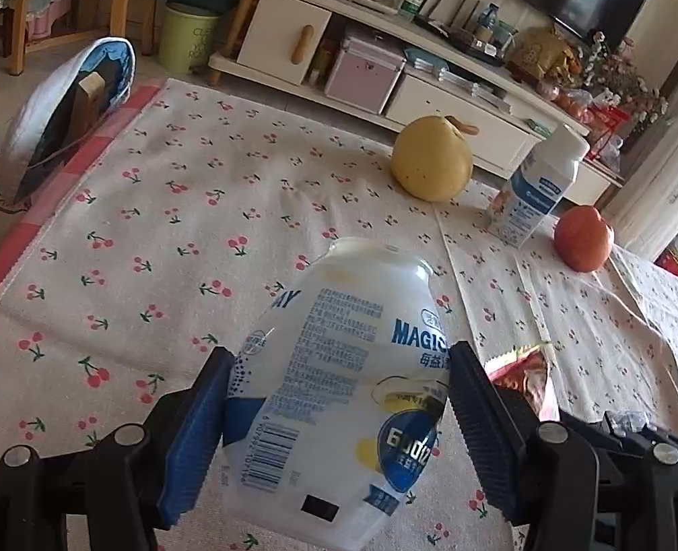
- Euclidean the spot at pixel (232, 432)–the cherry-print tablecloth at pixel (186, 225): 19 centimeters
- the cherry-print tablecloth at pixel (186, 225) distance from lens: 26 centimeters
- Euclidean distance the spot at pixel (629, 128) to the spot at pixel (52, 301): 211 centimeters
